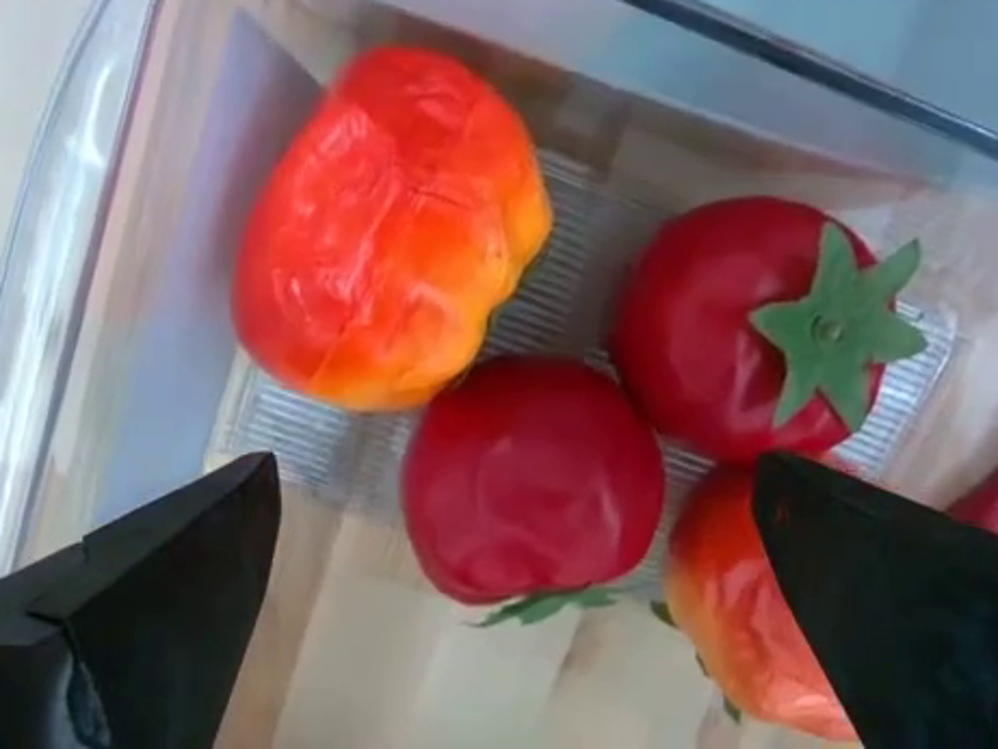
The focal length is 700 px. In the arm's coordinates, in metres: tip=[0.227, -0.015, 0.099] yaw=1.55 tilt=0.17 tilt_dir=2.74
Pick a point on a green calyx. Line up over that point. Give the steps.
Green calyx: pixel (838, 334)
Spot straight below the gripper: (484, 409)
Offset right in the picture ≈ 0.074 m
Offset up in the picture ≈ 0.019 m
Picture right, in the arm's axes = (cos(yaw), sin(yaw)) = (cos(1.55), sin(1.55)) = (0.021, 1.000)
Picture up, in the arm's axes = (-sin(yaw), cos(yaw)) = (-1.000, 0.021)
Move = offset right * picture right + offset up * picture up = 0.074 * (0.021, 1.000) + 0.019 * (-1.000, 0.021) = (-0.017, 0.074) m
Target = tip + move = (0.227, -0.015) + (-0.017, 0.074) = (0.210, 0.059) m
Length of the move = sqrt((-0.017)^2 + 0.074^2) = 0.076 m
Lined up to begin with (within 0.02 m)? 0.076 >= 0.02, so no
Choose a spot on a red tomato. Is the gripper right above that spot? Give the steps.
Red tomato: pixel (535, 457)
Spot straight below the gripper: (484, 409)
Offset right in the picture ≈ 0.010 m
Offset up in the picture ≈ -0.010 m
Picture right, in the arm's axes = (cos(yaw), sin(yaw)) = (cos(1.55), sin(1.55)) = (0.021, 1.000)
Picture up, in the arm's axes = (-sin(yaw), cos(yaw)) = (-1.000, 0.021)
Move = offset right * picture right + offset up * picture up = 0.010 * (0.021, 1.000) + (-0.010) * (-1.000, 0.021) = (0.010, 0.010) m
Target = tip + move = (0.227, -0.015) + (0.010, 0.010) = (0.237, -0.005) m
Length of the move = sqrt(0.010^2 + 0.010^2) = 0.014 m
Lined up (within 0.02 m)? 0.014 < 0.02, so yes
